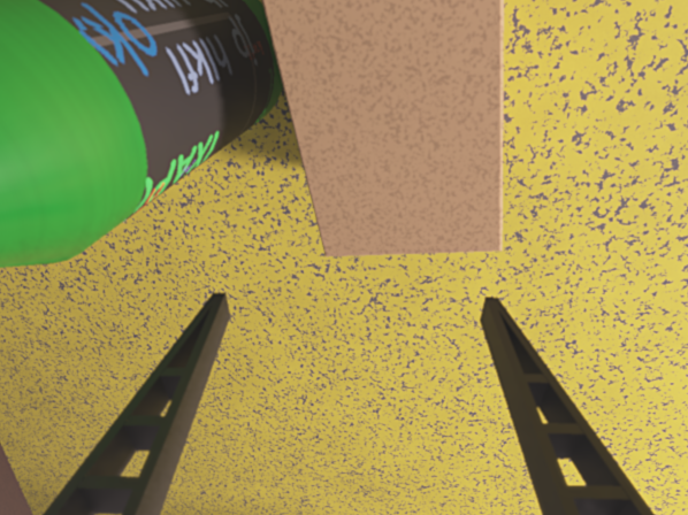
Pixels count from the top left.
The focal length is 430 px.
Input: Distance of the box near (x=396, y=110) from the lens, in centimetres? A rough figure will do.
Output: 13
Input: Distance of point (x=573, y=256) from the lens, in centimetres? A rough figure will do.
Output: 22
Input: Distance of point (x=215, y=205) from the lens, in centimetres? A rough figure will do.
Output: 26
Input: Distance of the bottle near (x=109, y=102) from the lens, in centimetres? A rough figure will do.
Output: 10
Input: Distance of point (x=442, y=437) from the lens, in centimetres? A rough figure will do.
Output: 33
Input: Distance of point (x=575, y=66) from the lens, in centimetres? A rough figure will do.
Output: 17
Input: What distance is point (x=341, y=354) from the camera at, in centimetres? A rough figure will do.
Output: 30
